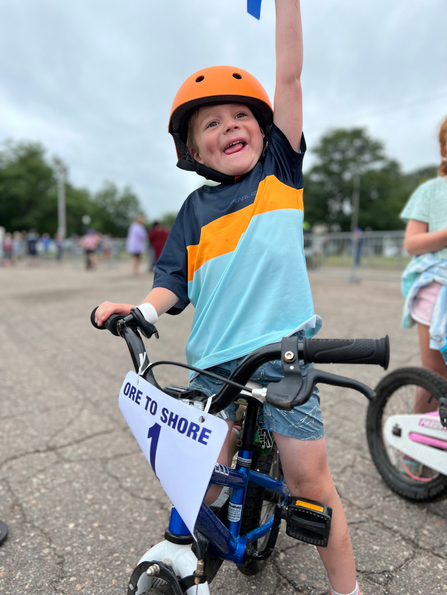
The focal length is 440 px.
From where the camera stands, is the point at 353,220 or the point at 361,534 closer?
the point at 361,534

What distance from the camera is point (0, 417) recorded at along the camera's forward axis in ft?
11.4

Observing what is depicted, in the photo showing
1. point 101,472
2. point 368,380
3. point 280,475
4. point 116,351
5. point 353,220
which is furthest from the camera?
point 353,220

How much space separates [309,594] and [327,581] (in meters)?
0.11

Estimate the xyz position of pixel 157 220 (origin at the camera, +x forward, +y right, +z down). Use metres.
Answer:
(12.48, -1.85, -2.17)

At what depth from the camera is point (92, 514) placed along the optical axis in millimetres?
2330

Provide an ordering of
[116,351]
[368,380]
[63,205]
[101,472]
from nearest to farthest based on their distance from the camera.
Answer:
[101,472] → [368,380] → [116,351] → [63,205]

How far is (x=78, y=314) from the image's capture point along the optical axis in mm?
7523

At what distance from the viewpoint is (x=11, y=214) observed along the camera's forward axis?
5222 cm

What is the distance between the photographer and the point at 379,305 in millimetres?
8188

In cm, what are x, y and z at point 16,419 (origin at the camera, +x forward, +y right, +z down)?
(345, -160, 94)

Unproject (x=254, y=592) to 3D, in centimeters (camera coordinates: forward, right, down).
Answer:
(179, 13, 119)

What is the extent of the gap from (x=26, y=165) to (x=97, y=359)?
55.3m

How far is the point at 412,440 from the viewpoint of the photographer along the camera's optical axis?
237 cm

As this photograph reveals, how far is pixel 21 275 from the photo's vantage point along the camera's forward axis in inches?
605

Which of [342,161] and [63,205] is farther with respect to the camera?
[342,161]

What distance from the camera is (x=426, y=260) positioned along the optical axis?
2.34 meters

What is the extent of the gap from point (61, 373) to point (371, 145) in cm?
5869

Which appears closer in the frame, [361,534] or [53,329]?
[361,534]

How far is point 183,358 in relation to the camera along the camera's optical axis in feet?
16.7

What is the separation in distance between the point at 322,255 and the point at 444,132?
14.4m

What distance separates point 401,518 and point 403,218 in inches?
62.3

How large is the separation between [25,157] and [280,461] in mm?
59927
